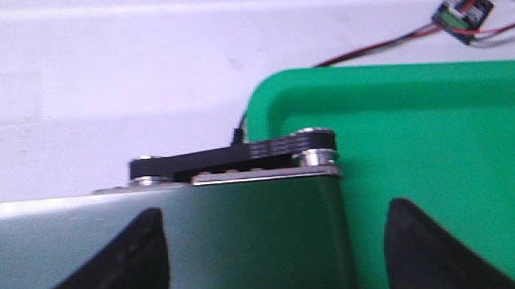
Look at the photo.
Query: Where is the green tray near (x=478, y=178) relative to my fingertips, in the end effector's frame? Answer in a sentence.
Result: It's 140 mm right, 96 mm down and 203 mm forward.
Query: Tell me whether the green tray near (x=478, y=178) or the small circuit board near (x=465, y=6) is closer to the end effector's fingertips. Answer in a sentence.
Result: I'd say the green tray.
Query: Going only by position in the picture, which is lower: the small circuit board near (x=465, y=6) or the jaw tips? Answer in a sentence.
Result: In the picture, the jaw tips appear lower than the small circuit board near (x=465, y=6).
